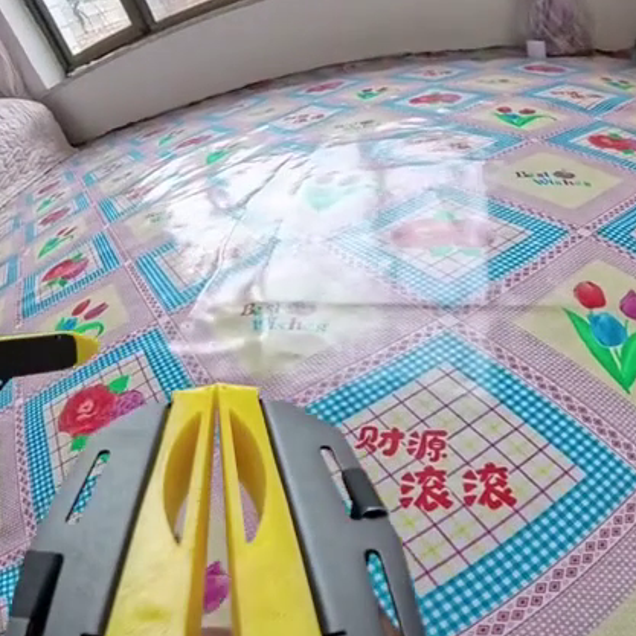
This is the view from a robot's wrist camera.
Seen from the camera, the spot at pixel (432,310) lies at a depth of 0.569m.
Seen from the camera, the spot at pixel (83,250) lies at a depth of 1.049m.
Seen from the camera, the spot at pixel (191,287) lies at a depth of 0.752m.
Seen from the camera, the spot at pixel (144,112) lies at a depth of 2.331m.
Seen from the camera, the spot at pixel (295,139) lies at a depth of 1.253m.
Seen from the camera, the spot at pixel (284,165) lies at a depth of 1.107m.
